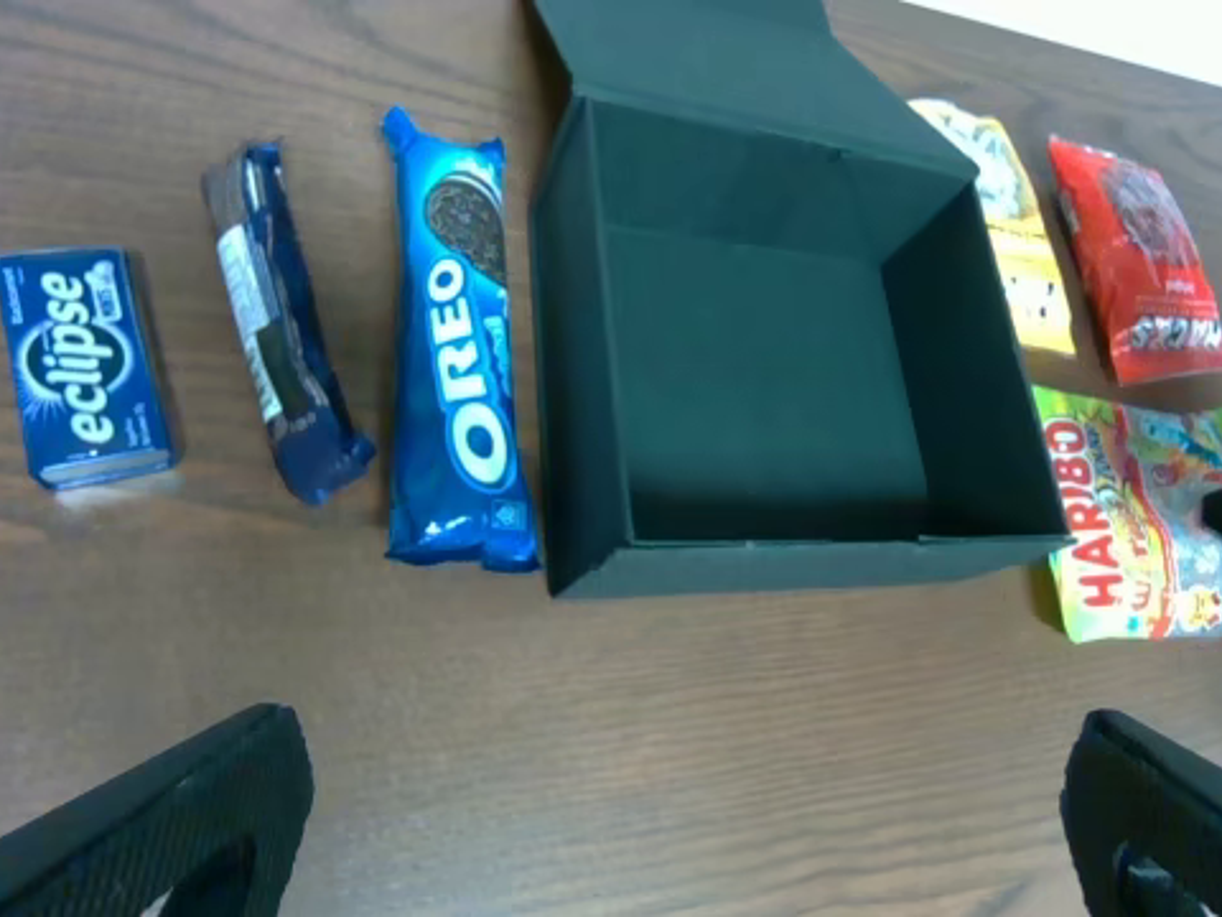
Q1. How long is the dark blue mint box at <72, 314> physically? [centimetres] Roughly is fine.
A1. 8 cm

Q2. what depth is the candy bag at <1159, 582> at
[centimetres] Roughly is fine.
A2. 43 cm

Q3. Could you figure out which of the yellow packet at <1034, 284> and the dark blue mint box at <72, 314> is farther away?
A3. the yellow packet

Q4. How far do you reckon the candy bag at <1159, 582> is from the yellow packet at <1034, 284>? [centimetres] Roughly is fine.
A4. 18 cm

